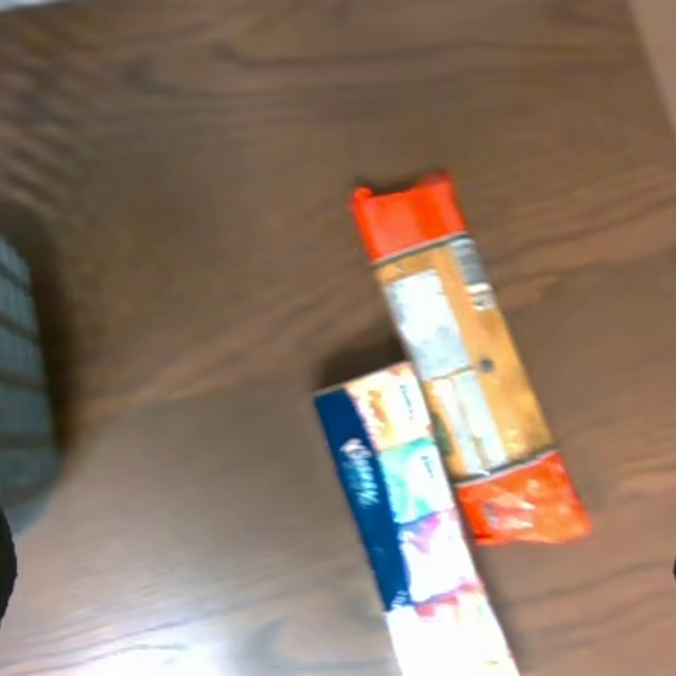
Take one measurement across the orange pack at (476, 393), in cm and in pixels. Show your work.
Actual size ≈ 29.2 cm
Opposite edges: (393, 190), (536, 541)
Size in the image = √((536 − 393)² + (541 − 190)²) = 379 px
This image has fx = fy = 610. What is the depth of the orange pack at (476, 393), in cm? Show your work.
Depth = focal length × actual size / size in the image = 610 × 29.2 / 379 = 47.0 cm
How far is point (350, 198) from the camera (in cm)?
51.0
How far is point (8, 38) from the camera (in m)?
0.502
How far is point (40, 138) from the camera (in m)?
0.491
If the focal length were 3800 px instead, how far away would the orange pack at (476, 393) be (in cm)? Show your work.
Depth = focal length × actual size / size in the image = 3800 × 29.2 / 379 = 292.8 cm
